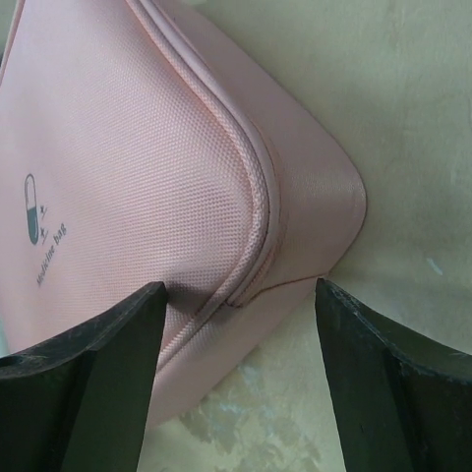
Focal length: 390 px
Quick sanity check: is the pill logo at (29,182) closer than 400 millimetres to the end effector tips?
Yes
